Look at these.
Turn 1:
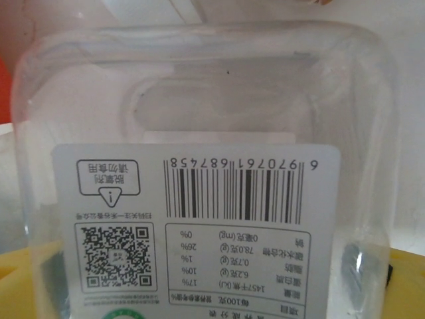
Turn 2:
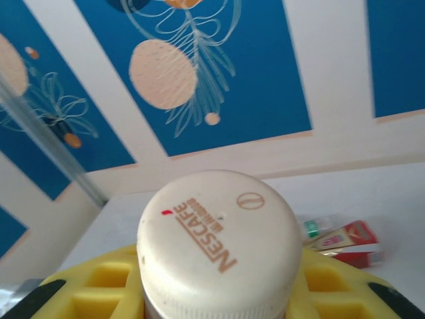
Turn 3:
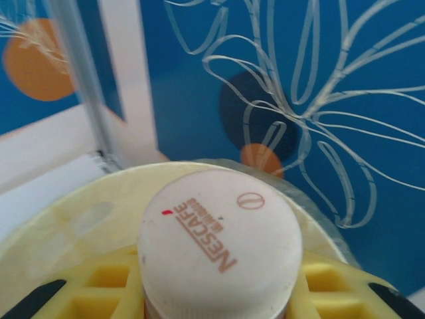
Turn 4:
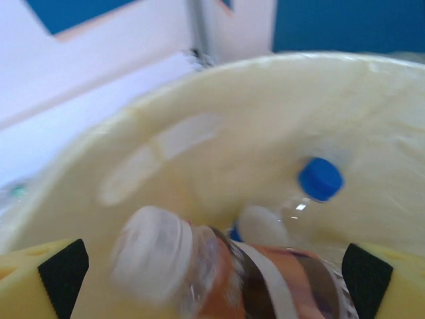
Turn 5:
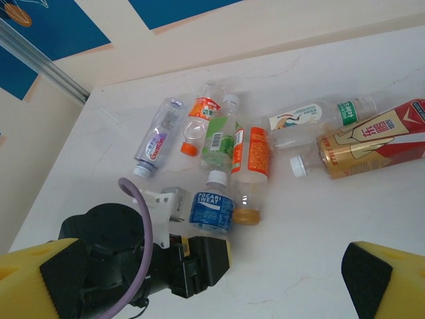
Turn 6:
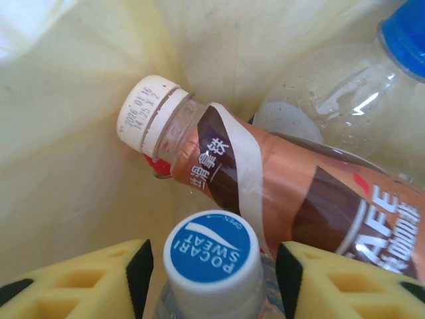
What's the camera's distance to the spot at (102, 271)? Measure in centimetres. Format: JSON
{"estimate_cm": 7.0}
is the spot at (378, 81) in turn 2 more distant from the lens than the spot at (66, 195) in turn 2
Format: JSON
{"estimate": false}
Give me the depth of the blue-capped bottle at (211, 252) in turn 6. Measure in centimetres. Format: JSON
{"estimate_cm": 7.7}
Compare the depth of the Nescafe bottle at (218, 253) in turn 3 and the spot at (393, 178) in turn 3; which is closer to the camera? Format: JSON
{"estimate": "Nescafe bottle at (218, 253) in turn 3"}
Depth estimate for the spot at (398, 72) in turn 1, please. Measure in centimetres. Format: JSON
{"estimate_cm": 9.4}
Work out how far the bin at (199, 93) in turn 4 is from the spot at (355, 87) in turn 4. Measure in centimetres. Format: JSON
{"estimate_cm": 8.2}
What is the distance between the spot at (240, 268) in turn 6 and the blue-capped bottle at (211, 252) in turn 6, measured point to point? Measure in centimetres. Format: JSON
{"estimate_cm": 0.9}
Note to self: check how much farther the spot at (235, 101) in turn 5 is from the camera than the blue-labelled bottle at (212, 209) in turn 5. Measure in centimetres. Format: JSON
{"estimate_cm": 11.3}
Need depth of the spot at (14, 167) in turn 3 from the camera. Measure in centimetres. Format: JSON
{"estimate_cm": 57.5}
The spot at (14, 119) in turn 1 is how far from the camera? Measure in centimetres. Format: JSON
{"estimate_cm": 11.5}
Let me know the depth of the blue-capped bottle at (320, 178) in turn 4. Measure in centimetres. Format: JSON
{"estimate_cm": 18.8}
